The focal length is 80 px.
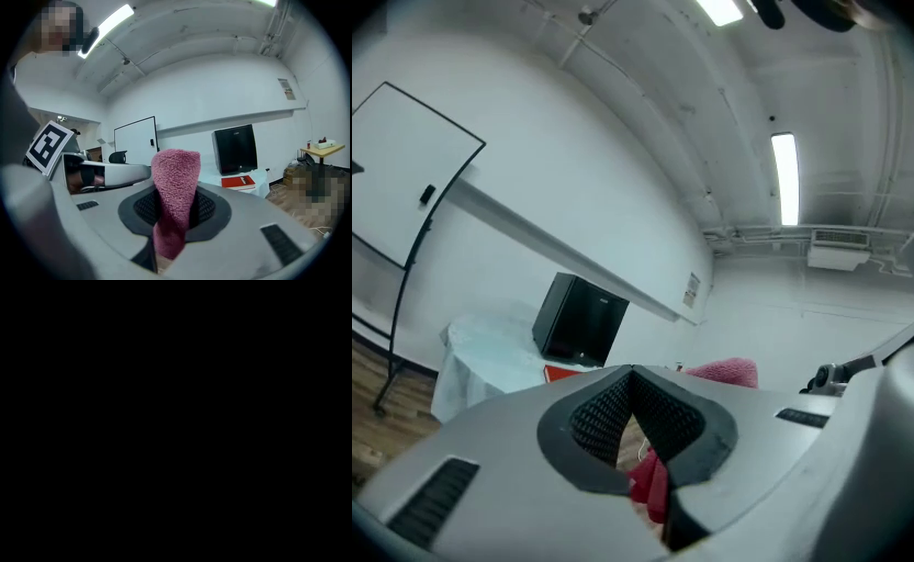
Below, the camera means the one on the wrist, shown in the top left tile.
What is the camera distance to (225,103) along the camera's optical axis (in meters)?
1.164

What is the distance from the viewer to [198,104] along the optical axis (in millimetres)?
1296

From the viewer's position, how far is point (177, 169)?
71mm

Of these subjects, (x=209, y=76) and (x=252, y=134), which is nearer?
(x=252, y=134)

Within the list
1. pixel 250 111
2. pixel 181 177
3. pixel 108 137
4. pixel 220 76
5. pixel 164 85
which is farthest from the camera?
pixel 108 137

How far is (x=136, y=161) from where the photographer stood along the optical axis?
1.447 metres

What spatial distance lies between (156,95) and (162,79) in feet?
1.267

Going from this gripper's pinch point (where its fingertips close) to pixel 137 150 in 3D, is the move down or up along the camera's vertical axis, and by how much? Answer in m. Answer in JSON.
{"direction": "down", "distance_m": 0.184}

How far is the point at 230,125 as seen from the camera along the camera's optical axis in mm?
1249

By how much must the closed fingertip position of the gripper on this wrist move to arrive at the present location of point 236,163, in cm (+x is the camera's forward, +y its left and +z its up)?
(57.2, -59.5, -19.3)

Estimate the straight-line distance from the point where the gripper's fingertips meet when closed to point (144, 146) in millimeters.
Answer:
1406

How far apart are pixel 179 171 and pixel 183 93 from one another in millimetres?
1561

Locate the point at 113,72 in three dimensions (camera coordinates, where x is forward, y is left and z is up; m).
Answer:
(1.465, 1.600, 1.680)

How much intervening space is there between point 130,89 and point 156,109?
1.132 metres

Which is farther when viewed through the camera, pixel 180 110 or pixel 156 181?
pixel 180 110

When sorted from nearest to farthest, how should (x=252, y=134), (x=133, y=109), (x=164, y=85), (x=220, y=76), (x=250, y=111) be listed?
(x=252, y=134)
(x=250, y=111)
(x=220, y=76)
(x=164, y=85)
(x=133, y=109)

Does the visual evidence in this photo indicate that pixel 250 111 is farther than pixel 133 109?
No

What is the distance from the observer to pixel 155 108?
5.059 feet

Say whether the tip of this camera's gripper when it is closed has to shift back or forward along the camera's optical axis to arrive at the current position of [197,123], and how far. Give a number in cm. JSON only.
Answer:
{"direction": "forward", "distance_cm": 121.8}

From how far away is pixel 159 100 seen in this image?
1.530 metres

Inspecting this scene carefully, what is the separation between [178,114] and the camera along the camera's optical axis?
54.88 inches

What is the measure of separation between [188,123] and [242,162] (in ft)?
3.095

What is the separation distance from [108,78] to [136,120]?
5.194ft

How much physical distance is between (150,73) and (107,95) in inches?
67.57

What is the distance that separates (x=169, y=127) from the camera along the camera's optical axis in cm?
143.5

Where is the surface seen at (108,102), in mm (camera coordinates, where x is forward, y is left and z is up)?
(2135, 2190, 1180)

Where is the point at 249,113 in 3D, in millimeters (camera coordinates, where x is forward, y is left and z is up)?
(1040, -1176, 404)
